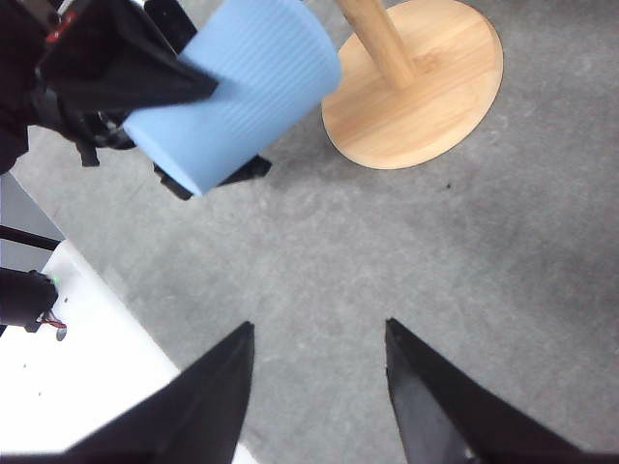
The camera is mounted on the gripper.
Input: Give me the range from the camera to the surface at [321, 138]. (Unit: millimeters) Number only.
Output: 395
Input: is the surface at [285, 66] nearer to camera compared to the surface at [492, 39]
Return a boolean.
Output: true
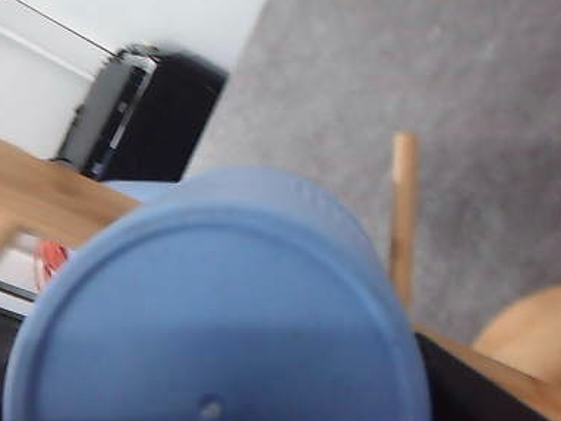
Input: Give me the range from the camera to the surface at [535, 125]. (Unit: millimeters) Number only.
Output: 472
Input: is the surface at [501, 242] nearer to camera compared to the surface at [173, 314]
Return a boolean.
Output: false
